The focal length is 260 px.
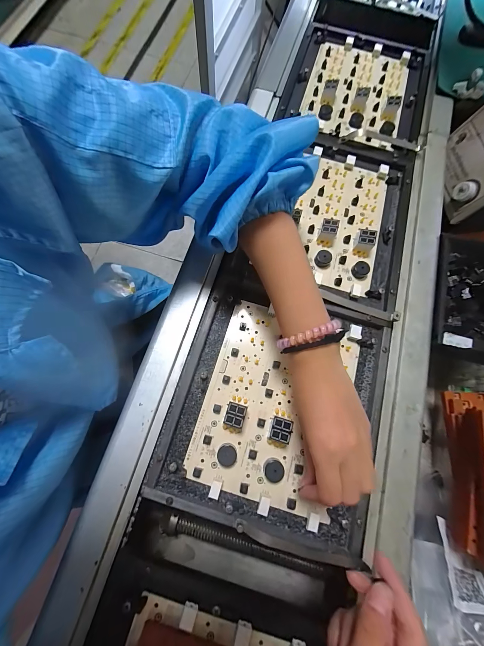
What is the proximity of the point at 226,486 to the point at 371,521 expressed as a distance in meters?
0.156

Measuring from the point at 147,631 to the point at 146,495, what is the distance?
114 millimetres

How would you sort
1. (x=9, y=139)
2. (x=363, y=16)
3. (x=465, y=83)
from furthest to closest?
(x=363, y=16), (x=465, y=83), (x=9, y=139)

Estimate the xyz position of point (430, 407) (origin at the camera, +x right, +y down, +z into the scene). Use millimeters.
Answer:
(306, 137, 418)

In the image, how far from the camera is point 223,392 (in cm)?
30.9

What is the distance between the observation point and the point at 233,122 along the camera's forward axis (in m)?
0.220

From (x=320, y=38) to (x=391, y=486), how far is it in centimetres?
74.0

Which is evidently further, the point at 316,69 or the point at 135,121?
the point at 316,69

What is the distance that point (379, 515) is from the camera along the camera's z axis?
27.3 centimetres

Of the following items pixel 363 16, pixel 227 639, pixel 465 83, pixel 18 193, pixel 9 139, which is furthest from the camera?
pixel 363 16

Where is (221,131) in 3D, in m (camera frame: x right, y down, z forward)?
(-0.017, -0.162, 0.218)

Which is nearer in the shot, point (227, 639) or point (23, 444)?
point (23, 444)

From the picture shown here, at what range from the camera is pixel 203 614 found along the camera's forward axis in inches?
9.91

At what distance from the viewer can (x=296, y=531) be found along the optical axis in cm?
27.2

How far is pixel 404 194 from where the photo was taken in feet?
1.292

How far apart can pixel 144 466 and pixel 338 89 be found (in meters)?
0.648

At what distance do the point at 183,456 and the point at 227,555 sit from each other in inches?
7.33

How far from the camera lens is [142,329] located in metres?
0.469

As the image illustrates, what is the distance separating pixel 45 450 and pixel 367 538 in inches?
12.68

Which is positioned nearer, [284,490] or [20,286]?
[20,286]

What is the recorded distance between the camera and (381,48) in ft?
1.558

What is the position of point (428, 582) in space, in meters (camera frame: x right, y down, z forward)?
(0.216, 0.302, 0.299)

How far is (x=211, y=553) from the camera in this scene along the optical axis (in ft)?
1.158
